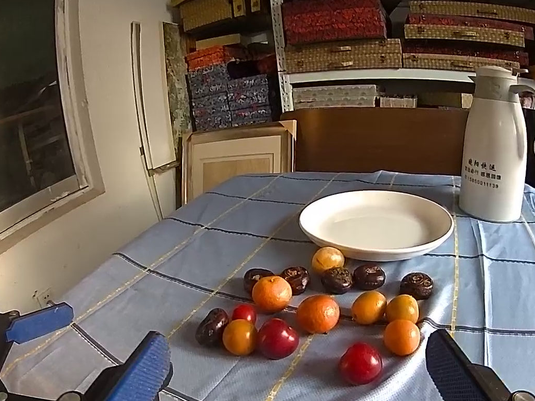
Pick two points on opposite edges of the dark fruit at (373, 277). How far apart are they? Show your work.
Actual span ≈ 4.1 cm
Edges: (353, 277), (385, 277)
Span in the image = 385 - 353 = 32 px
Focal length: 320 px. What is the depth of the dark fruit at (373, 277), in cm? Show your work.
Depth = focal length * actual span / span in the image = 320 * 4.1 / 32 = 41.0 cm
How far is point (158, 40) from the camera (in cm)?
135.1
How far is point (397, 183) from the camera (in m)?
0.763
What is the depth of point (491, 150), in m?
0.498
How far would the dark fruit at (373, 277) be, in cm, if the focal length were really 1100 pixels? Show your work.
Depth = focal length * actual span / span in the image = 1100 * 4.1 / 32 = 140.9 cm
